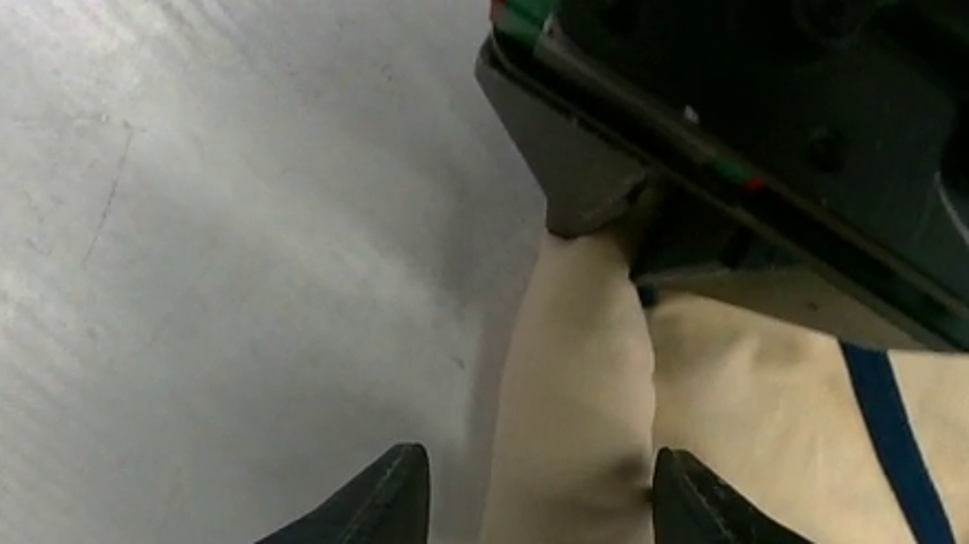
Ignoring sideways offset, the small tan soft-cloth underwear @ x=611, y=383 is ahead of the fingertips along the gripper's axis by 0.007 m.
To bring the tool in line with the small tan soft-cloth underwear @ x=611, y=383, nudge it right.
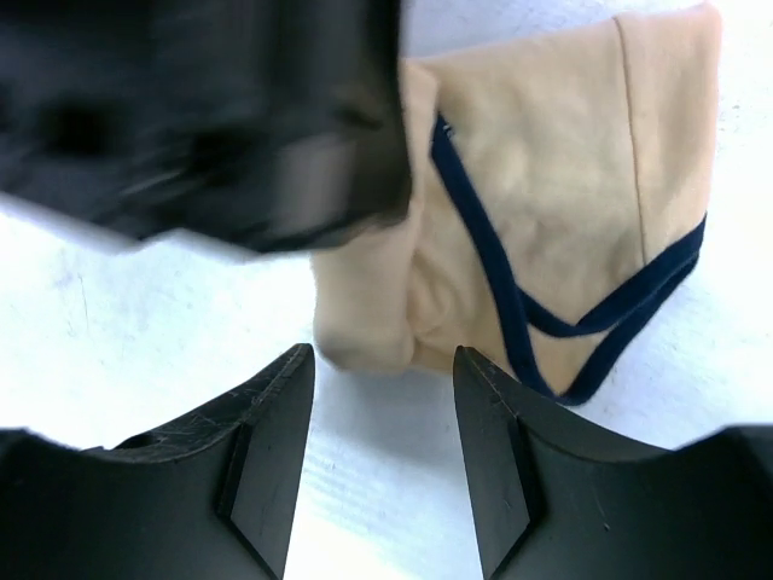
Ignoring sideways offset, the tan cloth @ x=586, y=126 is ahead of the fingertips along the gripper's axis by 0.042 m.
To bring the tool in line with the tan cloth @ x=586, y=126, nudge it right.
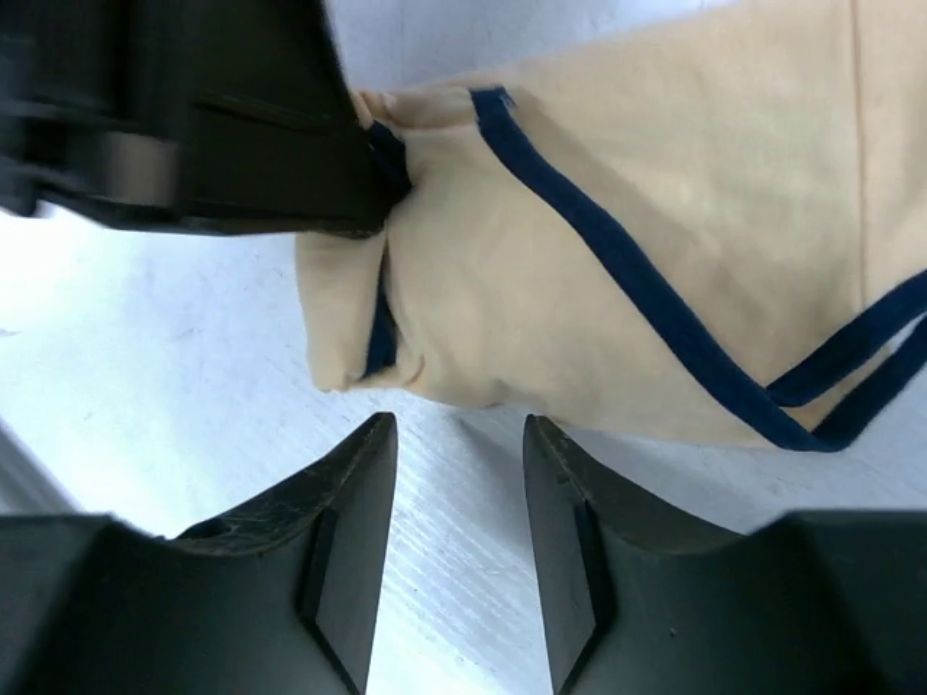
Ignoring sideways offset, the tan cloth @ x=751, y=133 is ahead of the fingertips along the gripper's axis by 0.041 m.
To bring the tool in line with the tan cloth @ x=751, y=133, nudge it right.
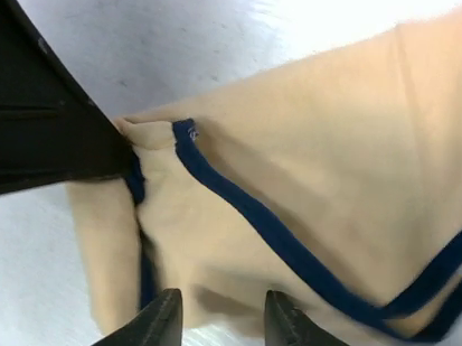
Ignoring sideways offset, the tan cloth @ x=368, y=142 is ahead of the fingertips along the gripper's axis by 0.039 m.
To bring the tool in line with the tan cloth @ x=368, y=142, nudge it right.
